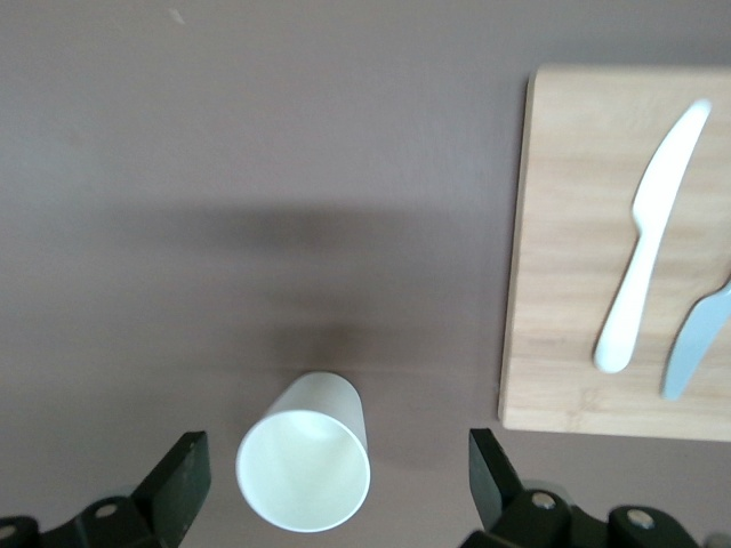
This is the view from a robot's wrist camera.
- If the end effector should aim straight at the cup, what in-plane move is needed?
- For the TCP to aim directly at the cup, the required in-plane correction is 0.023 meters left and 0.086 meters down.
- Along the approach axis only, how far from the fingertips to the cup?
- Ignoring sideways offset, the cup is ahead of the fingertips along the gripper's pointing direction by 0.104 meters.
